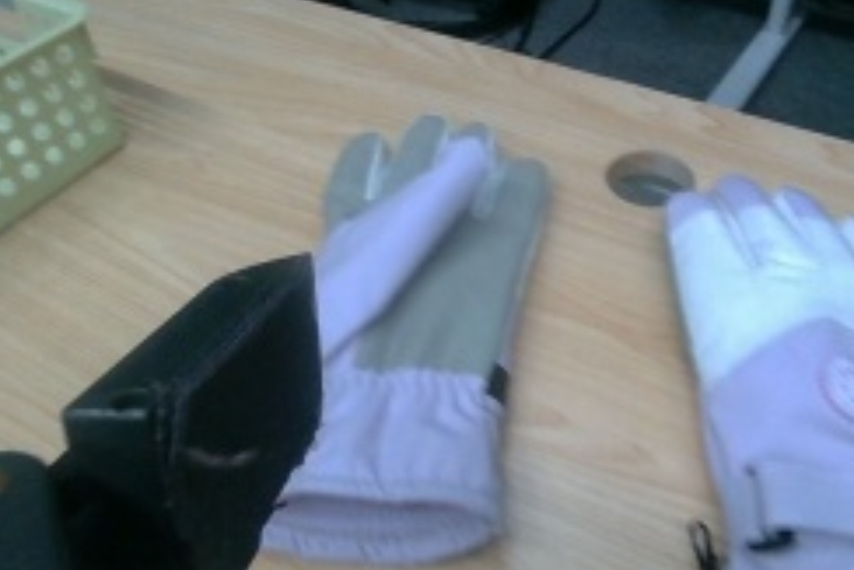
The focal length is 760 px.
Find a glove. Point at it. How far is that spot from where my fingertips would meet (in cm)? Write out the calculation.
Where the fingertips would meet: at (597, 309), depth ≈ 11.2 cm
Glove: at (432, 208), depth ≈ 33.8 cm
Forward = object depth - fingertip depth = 33.8 - 11.2 = 22.6 cm
Right of the fingertips ≈ -5.6 cm
Down from the fingertips ≈ -3.2 cm
Straight-line distance = √(forward² + right² + down²) = √(22.6² + (-5.6)² + (-3.2)²) = 23.5 cm
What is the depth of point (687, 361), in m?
0.339
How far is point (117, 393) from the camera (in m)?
0.062
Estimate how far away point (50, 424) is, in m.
0.318
